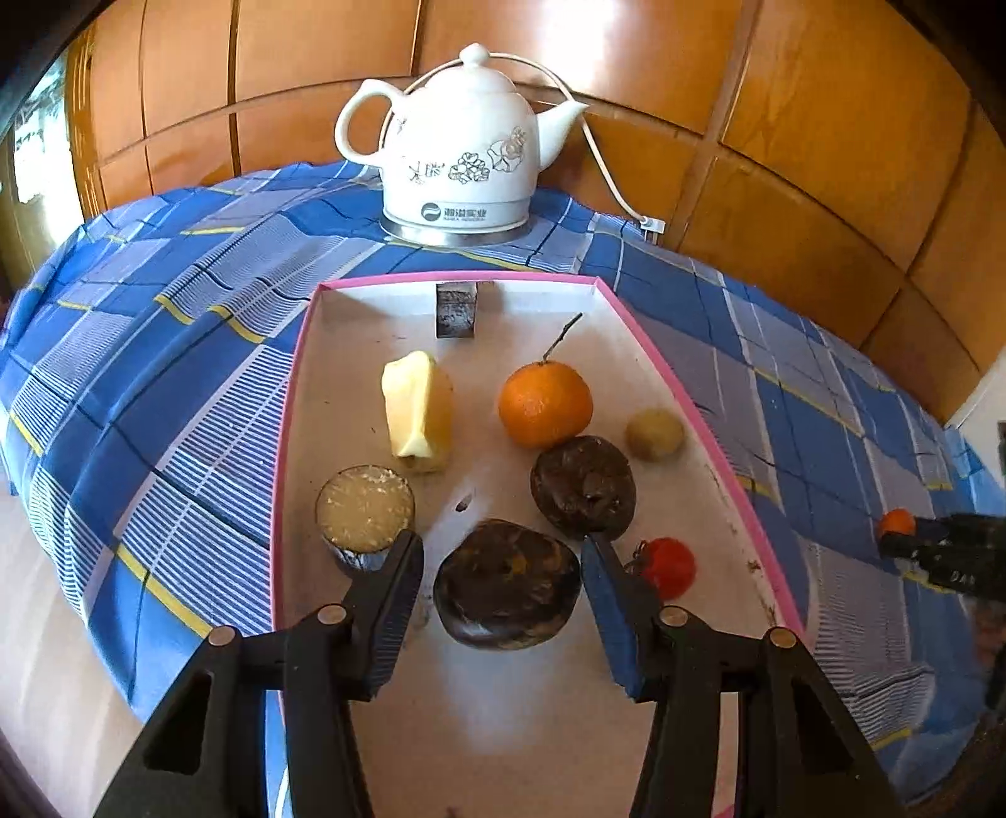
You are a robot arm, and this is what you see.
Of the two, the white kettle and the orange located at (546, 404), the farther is the white kettle.
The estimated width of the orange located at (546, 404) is 0.04m.
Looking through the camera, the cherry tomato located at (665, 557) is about 0.13m away.
